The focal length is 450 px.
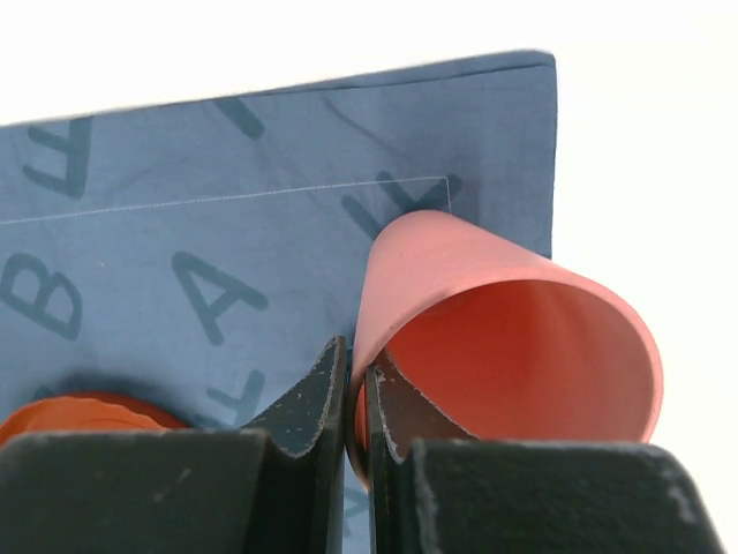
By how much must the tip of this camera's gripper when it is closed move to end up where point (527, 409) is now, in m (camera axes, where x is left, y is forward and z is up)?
(-0.061, 0.014, -0.026)

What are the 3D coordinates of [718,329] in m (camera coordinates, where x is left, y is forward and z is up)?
(-0.191, 0.243, -0.026)

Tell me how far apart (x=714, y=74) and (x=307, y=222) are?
20.2 cm

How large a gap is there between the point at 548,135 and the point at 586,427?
5.49 inches

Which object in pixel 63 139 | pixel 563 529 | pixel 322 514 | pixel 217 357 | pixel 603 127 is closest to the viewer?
pixel 563 529

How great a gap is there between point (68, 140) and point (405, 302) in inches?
9.05

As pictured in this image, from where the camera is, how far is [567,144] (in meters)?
0.217

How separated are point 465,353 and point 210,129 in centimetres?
16.9

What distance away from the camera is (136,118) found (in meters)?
0.234

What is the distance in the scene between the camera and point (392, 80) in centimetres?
21.5

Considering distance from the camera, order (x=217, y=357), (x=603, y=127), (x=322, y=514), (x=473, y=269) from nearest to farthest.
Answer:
(x=322, y=514), (x=473, y=269), (x=603, y=127), (x=217, y=357)

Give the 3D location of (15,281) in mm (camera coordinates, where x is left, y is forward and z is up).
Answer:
(221, 280, 0)

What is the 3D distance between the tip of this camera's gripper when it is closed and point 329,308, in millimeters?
116

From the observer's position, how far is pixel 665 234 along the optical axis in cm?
22.8

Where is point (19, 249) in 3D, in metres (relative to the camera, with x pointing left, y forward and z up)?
(0.212, 0.271, 0.019)

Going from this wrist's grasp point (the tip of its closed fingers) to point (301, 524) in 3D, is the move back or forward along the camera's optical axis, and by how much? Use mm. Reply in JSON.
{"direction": "back", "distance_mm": 103}

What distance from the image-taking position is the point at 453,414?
0.170 m

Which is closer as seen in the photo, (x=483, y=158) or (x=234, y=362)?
(x=483, y=158)

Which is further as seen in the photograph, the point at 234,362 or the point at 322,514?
the point at 234,362

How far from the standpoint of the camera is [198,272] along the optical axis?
263 mm

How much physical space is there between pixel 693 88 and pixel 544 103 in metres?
0.065

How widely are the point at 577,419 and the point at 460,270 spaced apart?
71mm

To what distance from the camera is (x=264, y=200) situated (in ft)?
0.798

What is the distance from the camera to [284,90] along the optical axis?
0.222 metres

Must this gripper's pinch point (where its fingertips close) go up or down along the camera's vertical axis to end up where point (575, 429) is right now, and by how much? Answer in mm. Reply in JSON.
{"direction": "down", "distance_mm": 27}

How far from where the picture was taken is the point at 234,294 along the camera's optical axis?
267 millimetres

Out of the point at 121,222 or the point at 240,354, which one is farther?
the point at 240,354
